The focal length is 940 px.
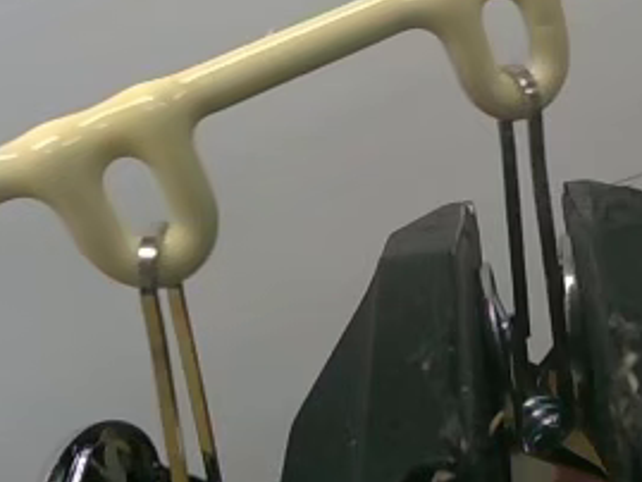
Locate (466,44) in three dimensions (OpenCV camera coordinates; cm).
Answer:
(1.8, -2.4, 11.2)

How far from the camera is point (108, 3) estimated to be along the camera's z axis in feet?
2.273

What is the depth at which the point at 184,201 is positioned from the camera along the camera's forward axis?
0.393 feet

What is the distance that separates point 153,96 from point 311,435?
5.6 cm

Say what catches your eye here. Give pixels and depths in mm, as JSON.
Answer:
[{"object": "small metal clip", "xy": [535, 440], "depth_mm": 87}]

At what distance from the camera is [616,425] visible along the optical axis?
67mm

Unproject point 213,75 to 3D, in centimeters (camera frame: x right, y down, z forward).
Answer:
(-1.3, -2.0, 11.6)

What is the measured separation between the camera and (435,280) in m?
0.086

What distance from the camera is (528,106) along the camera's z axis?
0.117 meters

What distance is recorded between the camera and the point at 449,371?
73 mm

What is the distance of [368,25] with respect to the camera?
0.115 meters

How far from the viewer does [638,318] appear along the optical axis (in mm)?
73
